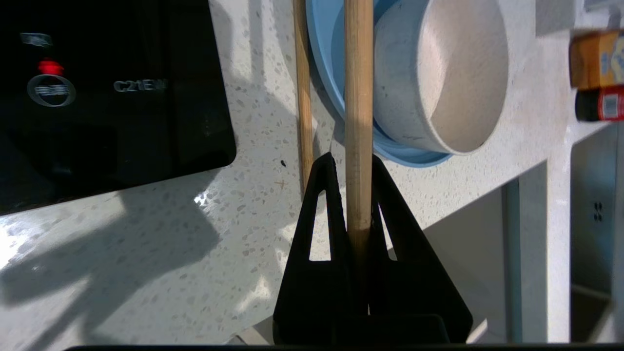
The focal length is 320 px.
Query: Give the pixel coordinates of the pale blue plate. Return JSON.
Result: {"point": [321, 58]}
